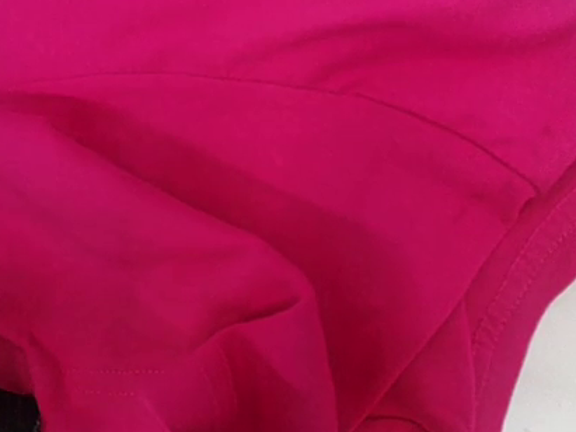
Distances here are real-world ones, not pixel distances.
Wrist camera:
Q1. Point (103, 326) is how far from point (114, 428)?
A1. 0.034 m

Q2. Point (538, 373) is how far from point (506, 380)?
A2. 0.015 m

Q3. Point (131, 321) is how far from point (164, 226)?
A3. 0.034 m

Q4. How far does point (103, 326) lie from the point of view of this shot?
A4. 0.134 m

Q5. More than 0.2 m between the camera and point (114, 428)? True or false?
A5. false

Q6. Give me the depth of point (506, 380).
A6. 0.139 m

